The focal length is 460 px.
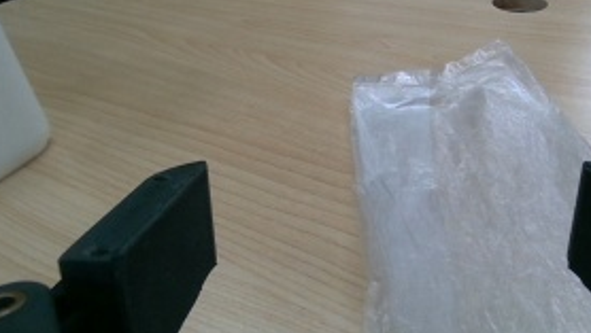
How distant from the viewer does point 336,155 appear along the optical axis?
26.6cm

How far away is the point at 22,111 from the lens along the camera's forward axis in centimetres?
28.8

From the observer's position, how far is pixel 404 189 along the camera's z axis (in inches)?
9.23

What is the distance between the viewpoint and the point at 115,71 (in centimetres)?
39.4

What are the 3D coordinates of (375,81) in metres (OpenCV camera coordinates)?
(0.057, -0.060, 0.319)

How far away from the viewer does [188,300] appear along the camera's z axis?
90 millimetres

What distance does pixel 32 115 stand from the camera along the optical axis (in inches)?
11.65

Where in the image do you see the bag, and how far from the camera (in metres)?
[473,215], 0.215 metres

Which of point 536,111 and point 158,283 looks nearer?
point 158,283

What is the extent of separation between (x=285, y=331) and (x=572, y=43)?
0.31 metres

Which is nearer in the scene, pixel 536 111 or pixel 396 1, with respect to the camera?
pixel 536 111

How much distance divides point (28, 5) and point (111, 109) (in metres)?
0.32

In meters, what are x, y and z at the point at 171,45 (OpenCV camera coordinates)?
(-0.109, -0.108, 0.423)

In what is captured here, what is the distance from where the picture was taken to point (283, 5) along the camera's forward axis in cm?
47.0

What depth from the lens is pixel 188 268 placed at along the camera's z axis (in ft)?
0.30

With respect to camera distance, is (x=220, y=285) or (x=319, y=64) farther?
(x=319, y=64)

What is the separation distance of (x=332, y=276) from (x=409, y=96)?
14.9 cm

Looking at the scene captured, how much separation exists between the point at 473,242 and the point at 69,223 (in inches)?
8.03
